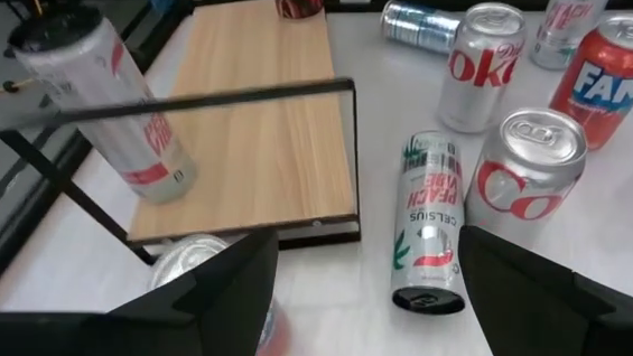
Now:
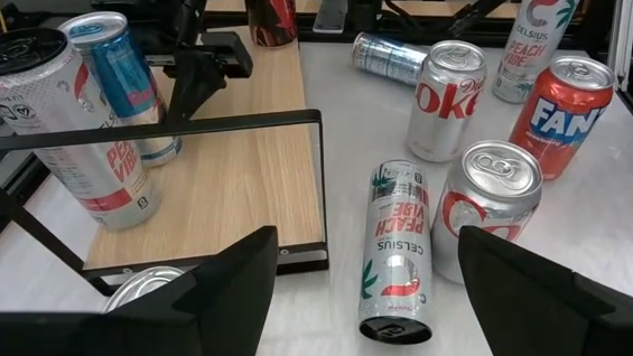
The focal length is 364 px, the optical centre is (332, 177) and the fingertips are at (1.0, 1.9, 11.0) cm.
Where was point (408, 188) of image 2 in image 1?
[440, 159]
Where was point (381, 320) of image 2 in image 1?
[413, 290]
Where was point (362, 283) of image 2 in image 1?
[394, 254]
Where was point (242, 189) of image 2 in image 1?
[274, 162]
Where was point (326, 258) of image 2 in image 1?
[358, 229]
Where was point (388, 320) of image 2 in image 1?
[421, 290]
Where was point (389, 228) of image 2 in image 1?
[421, 200]
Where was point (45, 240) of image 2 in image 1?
[92, 211]
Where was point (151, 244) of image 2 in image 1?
[189, 216]
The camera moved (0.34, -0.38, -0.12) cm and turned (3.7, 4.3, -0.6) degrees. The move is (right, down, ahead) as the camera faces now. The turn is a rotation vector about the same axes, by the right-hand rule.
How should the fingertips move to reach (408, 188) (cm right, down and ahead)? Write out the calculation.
In image 1: (440, 159)
Lens distortion: small
Corrected for the turn = (440, 159) rotated by (-3.7, -4.3, 0.6) degrees = (411, 184)
Disparity in y = 184 - 188 = -4 px, too small to triangulate
Estimated depth ~ 31.9 cm
Right of the camera = (x - centre x) * depth / focal length = (408 - 332) * 31.9 / 364 = 6.7 cm
Down from the camera = (y - centre y) * depth / focal length = (188 - 177) * 31.9 / 364 = 1.0 cm
Offset = (right, down, depth) - fingertips = (6.7, 1.0, 31.9) - (1.0, 1.9, 11.0) = (5.7, -0.9, 20.9) cm
Between the fingers? no
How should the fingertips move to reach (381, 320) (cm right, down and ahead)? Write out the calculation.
In image 1: (413, 290)
Lens distortion: small
Corrected for the turn = (413, 290) rotated by (-3.7, -4.3, 0.6) degrees = (385, 315)
Disparity in y = 315 - 320 = -5 px, too small to triangulate
Estimated depth ~ 25.5 cm
Right of the camera = (x - centre x) * depth / focal length = (381 - 332) * 25.5 / 364 = 3.4 cm
Down from the camera = (y - centre y) * depth / focal length = (320 - 177) * 25.5 / 364 = 10.0 cm
Offset = (right, down, depth) - fingertips = (3.4, 10.0, 25.5) - (1.0, 1.9, 11.0) = (2.4, 8.1, 14.5) cm
Between the fingers? no
